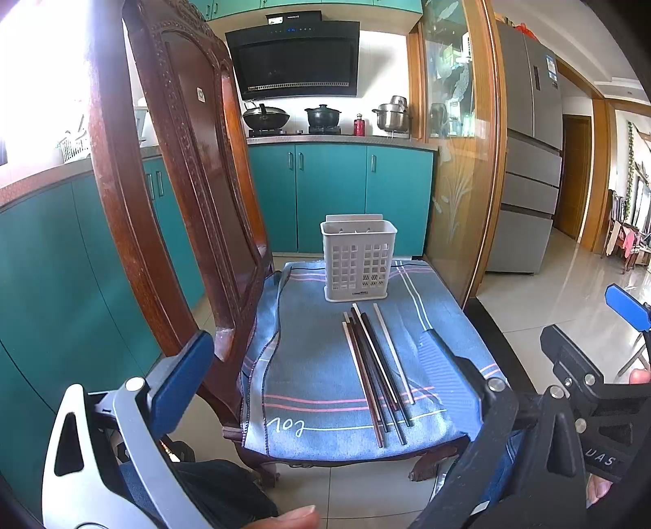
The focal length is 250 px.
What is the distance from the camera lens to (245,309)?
0.368m

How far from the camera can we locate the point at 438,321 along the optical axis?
0.442 metres

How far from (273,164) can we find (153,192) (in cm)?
82.0

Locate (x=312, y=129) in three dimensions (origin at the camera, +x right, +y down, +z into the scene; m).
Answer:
(-0.017, -0.902, 1.529)

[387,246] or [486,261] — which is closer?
[387,246]

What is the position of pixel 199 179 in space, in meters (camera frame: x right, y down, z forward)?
(-0.143, -0.102, 0.275)

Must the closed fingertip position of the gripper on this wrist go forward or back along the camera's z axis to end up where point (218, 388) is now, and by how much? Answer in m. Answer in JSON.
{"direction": "forward", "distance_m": 0.105}

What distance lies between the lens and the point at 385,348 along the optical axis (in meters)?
0.399

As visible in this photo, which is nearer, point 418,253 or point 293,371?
point 293,371

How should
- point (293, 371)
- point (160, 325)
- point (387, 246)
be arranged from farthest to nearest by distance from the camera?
point (387, 246) > point (293, 371) > point (160, 325)

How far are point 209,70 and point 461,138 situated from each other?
1216 millimetres

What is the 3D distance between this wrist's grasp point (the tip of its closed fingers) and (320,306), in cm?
38.7

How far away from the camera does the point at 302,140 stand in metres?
1.345

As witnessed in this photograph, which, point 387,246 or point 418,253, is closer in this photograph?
point 387,246

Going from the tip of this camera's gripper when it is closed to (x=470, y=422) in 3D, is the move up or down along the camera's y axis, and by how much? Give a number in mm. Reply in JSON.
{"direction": "down", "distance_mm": 18}

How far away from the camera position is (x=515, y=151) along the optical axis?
3.563 ft

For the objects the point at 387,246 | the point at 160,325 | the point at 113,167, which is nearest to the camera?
the point at 113,167

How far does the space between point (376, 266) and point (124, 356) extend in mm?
823

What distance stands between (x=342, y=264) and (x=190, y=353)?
423 millimetres

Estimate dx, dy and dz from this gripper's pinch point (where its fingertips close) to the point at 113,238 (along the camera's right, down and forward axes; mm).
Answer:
(-158, -53, 18)

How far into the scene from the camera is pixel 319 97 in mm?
1642

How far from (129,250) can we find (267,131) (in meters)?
1.620

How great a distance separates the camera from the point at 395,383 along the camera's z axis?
1.083 ft

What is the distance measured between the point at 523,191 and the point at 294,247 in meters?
1.651

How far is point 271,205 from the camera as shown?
1.548m

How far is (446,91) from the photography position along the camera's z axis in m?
1.071

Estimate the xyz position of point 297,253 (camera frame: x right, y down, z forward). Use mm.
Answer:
(-119, -57, 1691)
